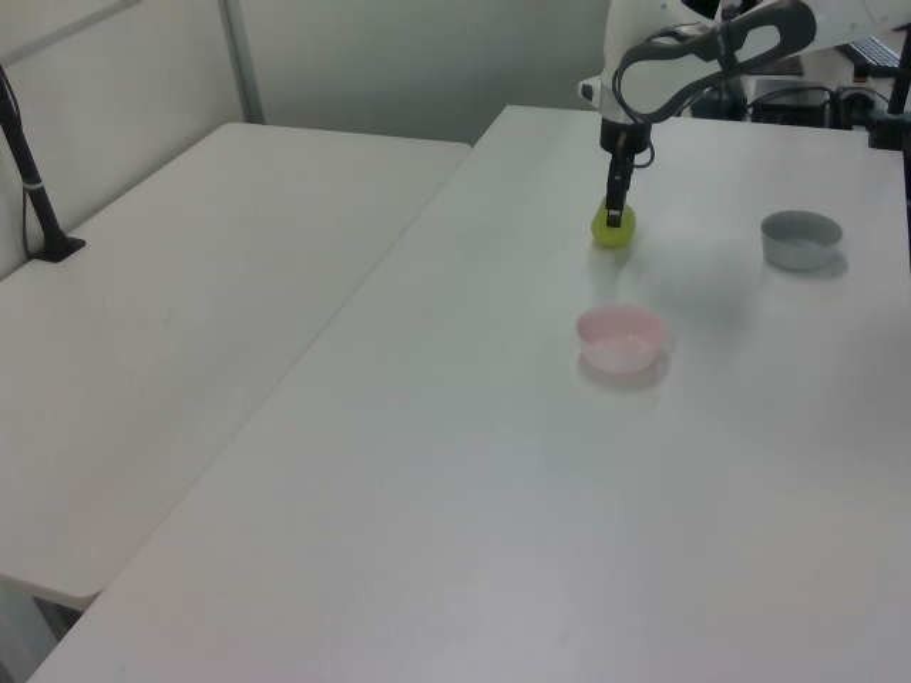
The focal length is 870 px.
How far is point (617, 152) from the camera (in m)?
1.289
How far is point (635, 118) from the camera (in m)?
1.243
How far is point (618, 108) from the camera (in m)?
1.239
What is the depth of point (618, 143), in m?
1.279
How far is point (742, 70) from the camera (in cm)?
102.4
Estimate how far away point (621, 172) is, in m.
1.292
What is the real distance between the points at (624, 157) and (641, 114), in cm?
16.8
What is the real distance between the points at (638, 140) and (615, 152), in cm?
3.8
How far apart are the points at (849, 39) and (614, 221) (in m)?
0.452
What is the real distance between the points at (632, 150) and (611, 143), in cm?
3.3
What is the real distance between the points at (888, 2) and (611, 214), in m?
0.505
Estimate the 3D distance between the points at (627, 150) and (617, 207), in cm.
8.7
